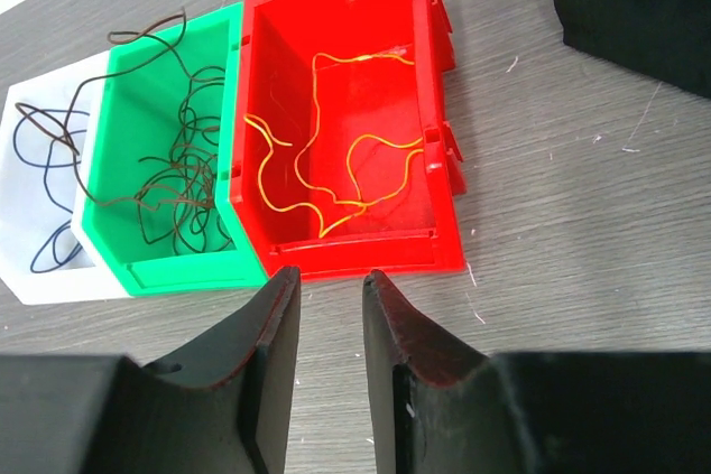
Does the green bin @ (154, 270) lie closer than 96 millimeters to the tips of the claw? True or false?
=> False.
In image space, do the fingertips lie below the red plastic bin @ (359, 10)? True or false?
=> True.
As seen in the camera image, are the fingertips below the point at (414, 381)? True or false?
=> False.
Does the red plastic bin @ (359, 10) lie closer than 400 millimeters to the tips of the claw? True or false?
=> True.
